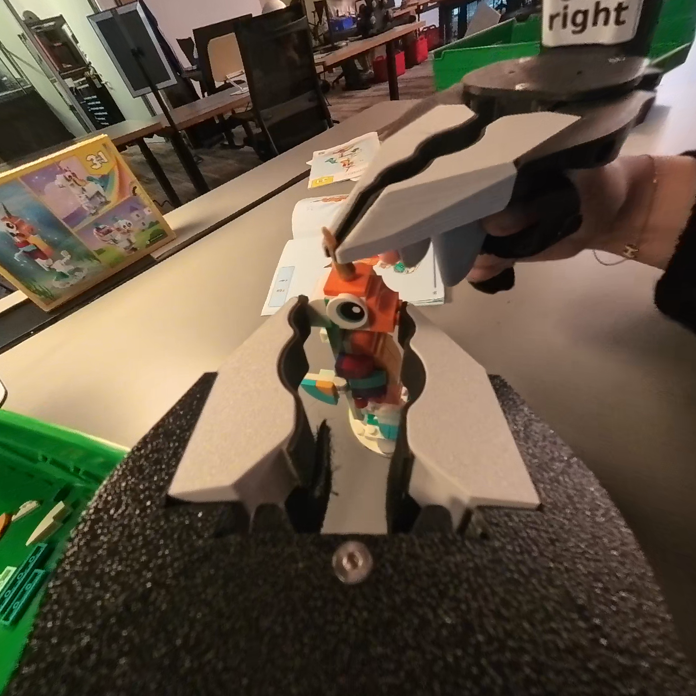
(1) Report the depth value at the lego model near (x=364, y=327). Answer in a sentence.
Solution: Measured from the camera, the lego model near (x=364, y=327) is 12.6 cm away.
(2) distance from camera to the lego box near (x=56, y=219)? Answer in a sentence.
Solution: The depth at the lego box near (x=56, y=219) is 38.5 cm.
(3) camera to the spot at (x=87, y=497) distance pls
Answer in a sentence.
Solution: The z-distance from the camera to the spot at (x=87, y=497) is 21.8 cm.
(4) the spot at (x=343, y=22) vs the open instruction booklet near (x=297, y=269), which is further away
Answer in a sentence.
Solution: Checking the spot at (x=343, y=22) against the open instruction booklet near (x=297, y=269), the farther from the camera turns out to be the spot at (x=343, y=22).
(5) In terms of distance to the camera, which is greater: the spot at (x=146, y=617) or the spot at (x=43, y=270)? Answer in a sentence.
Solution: Of the spot at (x=146, y=617) and the spot at (x=43, y=270), the one sitting further away is the spot at (x=43, y=270).
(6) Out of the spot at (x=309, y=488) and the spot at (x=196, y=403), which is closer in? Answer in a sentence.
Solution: Checking the spot at (x=309, y=488) against the spot at (x=196, y=403), the one with less depth is the spot at (x=196, y=403).
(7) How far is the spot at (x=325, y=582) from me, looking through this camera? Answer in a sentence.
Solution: Relative to the camera, the spot at (x=325, y=582) sits at a depth of 4.9 cm.
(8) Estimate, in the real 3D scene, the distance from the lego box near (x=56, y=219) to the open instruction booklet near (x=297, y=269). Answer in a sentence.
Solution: The open instruction booklet near (x=297, y=269) lies at a distance from the lego box near (x=56, y=219) of about 31.0 cm.
